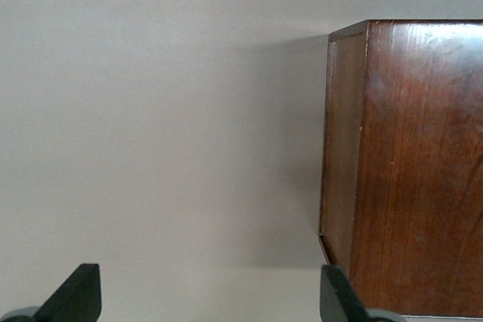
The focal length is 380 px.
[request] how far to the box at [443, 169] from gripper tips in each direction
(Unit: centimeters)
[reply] Right: 24 cm, then up: 1 cm, then forward: 25 cm
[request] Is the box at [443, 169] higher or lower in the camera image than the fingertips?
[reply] Higher
